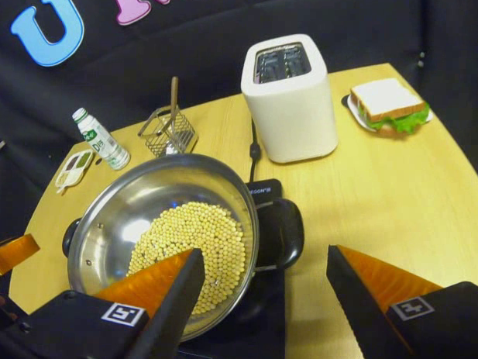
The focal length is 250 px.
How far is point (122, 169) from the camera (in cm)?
58.9
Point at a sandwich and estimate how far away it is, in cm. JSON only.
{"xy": [393, 110], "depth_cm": 35.7}
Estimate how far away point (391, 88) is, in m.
0.401
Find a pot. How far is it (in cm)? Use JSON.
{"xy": [176, 180], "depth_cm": 29.3}
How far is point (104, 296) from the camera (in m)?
0.074
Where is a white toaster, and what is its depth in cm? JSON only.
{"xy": [286, 75], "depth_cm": 34.0}
